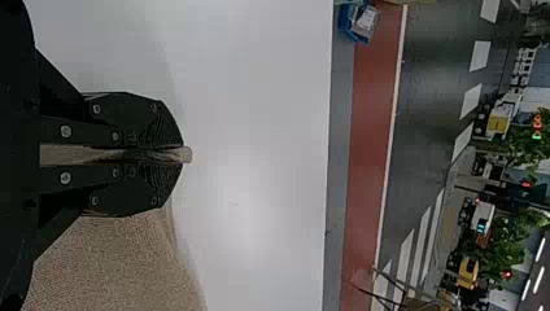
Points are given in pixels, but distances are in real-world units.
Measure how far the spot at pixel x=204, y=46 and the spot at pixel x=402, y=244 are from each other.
468 cm

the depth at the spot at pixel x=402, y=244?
421 cm

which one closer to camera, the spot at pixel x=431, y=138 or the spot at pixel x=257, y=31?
The spot at pixel x=257, y=31

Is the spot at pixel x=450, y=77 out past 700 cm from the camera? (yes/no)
No

